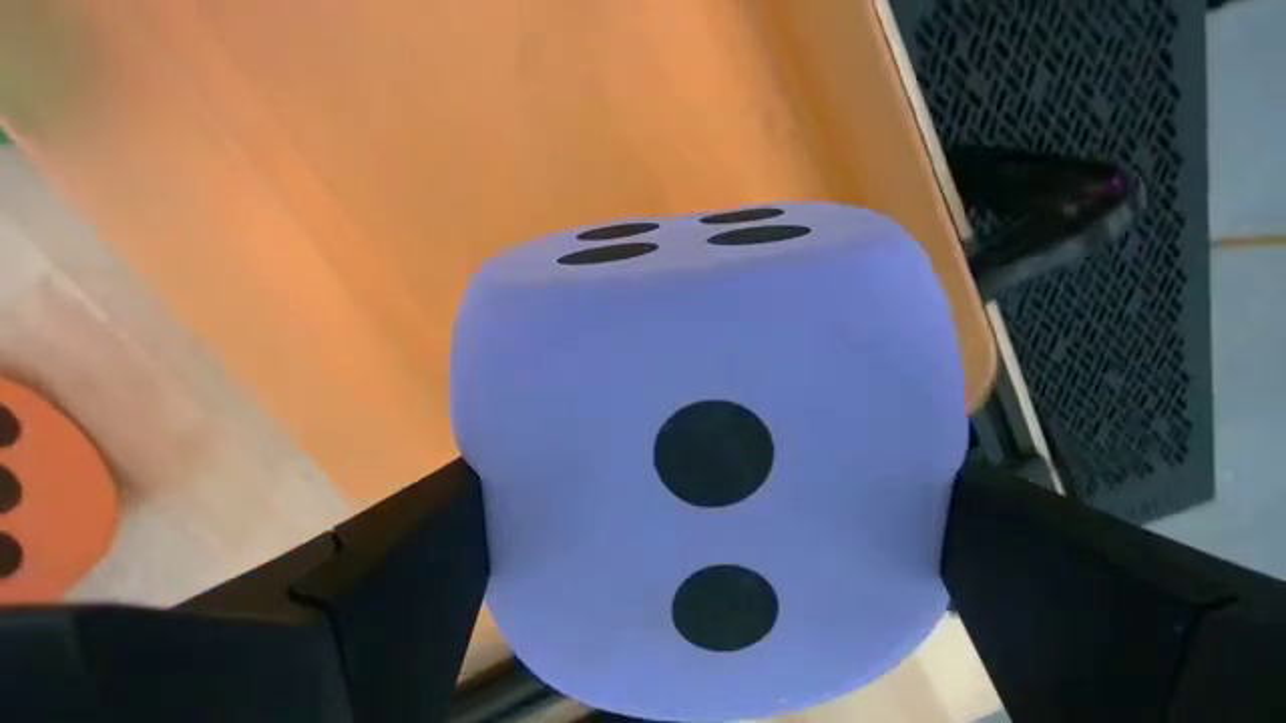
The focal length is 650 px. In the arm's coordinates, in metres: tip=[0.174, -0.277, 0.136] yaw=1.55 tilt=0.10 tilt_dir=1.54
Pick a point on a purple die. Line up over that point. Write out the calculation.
Purple die: at (704, 452)
Spot straight below the gripper: (708, 476)
Offset right in the image ≈ -0.003 m
Offset up in the image ≈ 0.013 m
Image right, in the arm's axes = (cos(yaw), sin(yaw)) = (cos(1.55), sin(1.55)) = (0.021, 1.000)
Image up, in the arm's axes = (-sin(yaw), cos(yaw)) = (-1.000, 0.021)
Move = offset right · image right + offset up · image up = -0.003 · (0.021, 1.000) + 0.013 · (-1.000, 0.021) = (-0.013, -0.003) m
Target = tip + move = (0.174, -0.277) + (-0.013, -0.003) = (0.161, -0.280) m
Distance to move = √((-0.013)² + (-0.003)²) = 0.013 m
Lined up already (within 0.02 m)? 0.013 < 0.02, so yes
